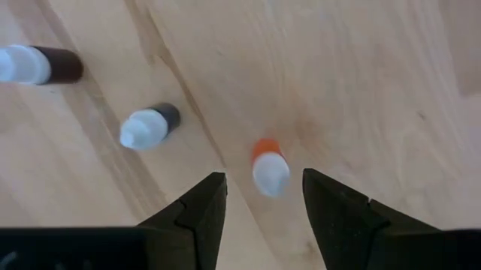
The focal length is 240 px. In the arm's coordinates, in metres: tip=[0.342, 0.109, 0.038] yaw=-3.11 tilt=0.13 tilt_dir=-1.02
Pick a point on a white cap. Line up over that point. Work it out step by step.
White cap: pixel (271, 172)
Spot straight below the gripper: (264, 175)
Error right in the picture ≈ 0.004 m
Error up in the picture ≈ 0.002 m
Picture right, in the arm's axes = (cos(yaw), sin(yaw)) = (cos(-3.11), sin(-3.11)) = (-1.000, -0.032)
Picture up, in the arm's axes = (-sin(yaw), cos(yaw)) = (0.032, -1.000)
Move = error right × picture right + error up × picture up = 0.004 × (-1.000, -0.032) + 0.002 × (0.032, -1.000) = (-0.004, -0.002) m
New position = tip + move = (0.342, 0.109) + (-0.004, -0.002) = (0.338, 0.107) m
Length of the move = √((-0.004)² + (-0.002)²) = 0.004 m
Lined up before the move (within 0.02 m)? 0.004 < 0.02, so yes
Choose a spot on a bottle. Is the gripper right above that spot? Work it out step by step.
Bottle: pixel (34, 64)
Spot straight below the gripper: (264, 175)
Error right in the picture ≈ -0.105 m
Error up in the picture ≈ 0.049 m
Picture right, in the arm's axes = (cos(yaw), sin(yaw)) = (cos(-3.11), sin(-3.11)) = (-1.000, -0.032)
Picture up, in the arm's axes = (-sin(yaw), cos(yaw)) = (0.032, -1.000)
Move = error right × picture right + error up × picture up = -0.105 × (-1.000, -0.032) + 0.049 × (0.032, -1.000) = (0.107, -0.046) m
New position = tip + move = (0.342, 0.109) + (0.107, -0.046) = (0.449, 0.063) m
Length of the move = √(0.107² + (-0.046)²) = 0.116 m
Lined up (within 0.02 m)? 0.116 ≥ 0.02, so no
